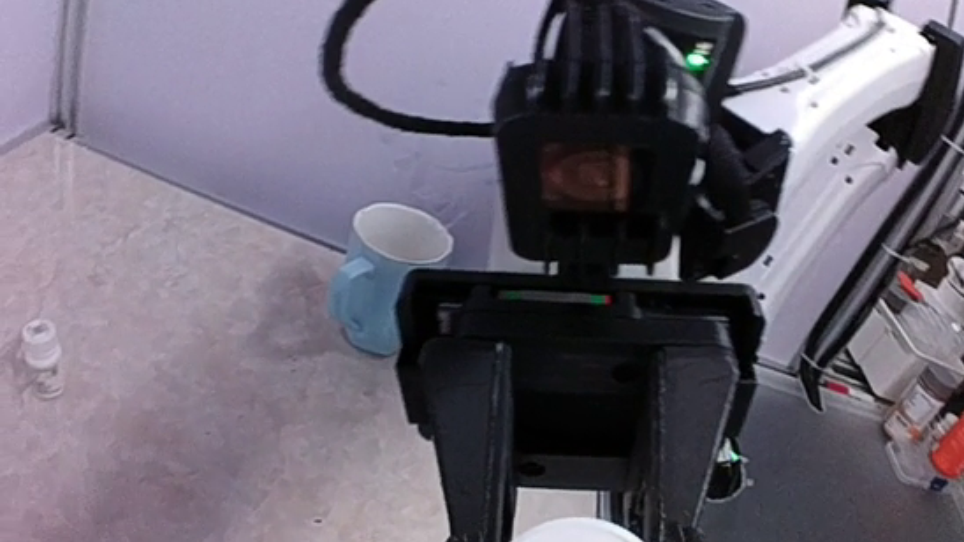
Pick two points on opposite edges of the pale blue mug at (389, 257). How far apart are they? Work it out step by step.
True size ≈ 12.3 cm
Opposite edges: (346, 336), (416, 210)
Size in pixels = sqrt((416 - 346)^2 + (336 - 210)^2) = 144 px
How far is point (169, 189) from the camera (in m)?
0.575
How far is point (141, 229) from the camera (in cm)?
50.6
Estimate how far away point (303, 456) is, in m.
0.399
